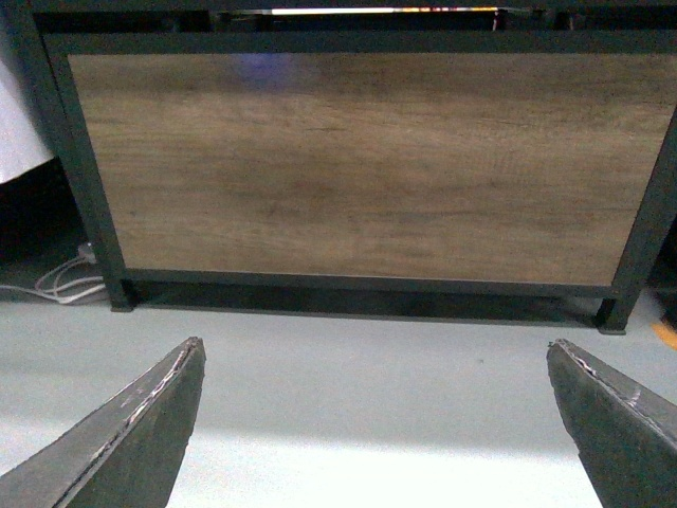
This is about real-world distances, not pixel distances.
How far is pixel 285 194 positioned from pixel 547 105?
44.5cm

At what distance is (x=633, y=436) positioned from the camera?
74 mm

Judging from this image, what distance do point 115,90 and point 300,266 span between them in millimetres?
432

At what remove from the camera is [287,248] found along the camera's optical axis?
805 mm

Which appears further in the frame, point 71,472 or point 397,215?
point 397,215

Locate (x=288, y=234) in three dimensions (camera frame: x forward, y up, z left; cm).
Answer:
(79.0, 4.6, 9.5)

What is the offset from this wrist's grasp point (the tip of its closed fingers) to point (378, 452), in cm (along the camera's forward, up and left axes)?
(54.3, -27.4, -5.2)

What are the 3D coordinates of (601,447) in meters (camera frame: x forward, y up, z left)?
(0.082, -0.037, -0.052)

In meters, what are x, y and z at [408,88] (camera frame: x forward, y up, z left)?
(0.643, 0.262, -0.107)

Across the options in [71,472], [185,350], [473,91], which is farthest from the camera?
[473,91]

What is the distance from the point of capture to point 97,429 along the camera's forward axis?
0.226 feet

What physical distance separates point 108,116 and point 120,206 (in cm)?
16.8

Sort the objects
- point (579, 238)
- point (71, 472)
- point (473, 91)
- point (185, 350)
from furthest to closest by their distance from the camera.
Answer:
1. point (579, 238)
2. point (473, 91)
3. point (185, 350)
4. point (71, 472)

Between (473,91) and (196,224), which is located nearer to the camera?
(473,91)

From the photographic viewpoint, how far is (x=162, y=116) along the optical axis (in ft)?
2.271

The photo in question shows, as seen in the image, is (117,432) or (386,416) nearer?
(117,432)

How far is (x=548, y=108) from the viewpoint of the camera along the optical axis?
644 mm

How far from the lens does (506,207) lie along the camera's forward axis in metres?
0.731

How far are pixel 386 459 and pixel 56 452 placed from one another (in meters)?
0.639

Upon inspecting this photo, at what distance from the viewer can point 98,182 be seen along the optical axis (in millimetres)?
767

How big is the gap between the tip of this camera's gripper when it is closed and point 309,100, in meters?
0.627

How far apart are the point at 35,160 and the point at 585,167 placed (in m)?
0.959

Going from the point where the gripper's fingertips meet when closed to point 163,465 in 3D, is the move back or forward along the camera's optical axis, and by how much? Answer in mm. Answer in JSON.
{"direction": "back", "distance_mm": 19}

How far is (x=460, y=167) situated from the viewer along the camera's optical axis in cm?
70.0

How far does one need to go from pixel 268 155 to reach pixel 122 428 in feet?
2.233

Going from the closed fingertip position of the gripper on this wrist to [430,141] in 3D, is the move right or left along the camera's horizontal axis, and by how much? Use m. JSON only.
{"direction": "right", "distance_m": 0.139}

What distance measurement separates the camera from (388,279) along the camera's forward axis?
0.822 m
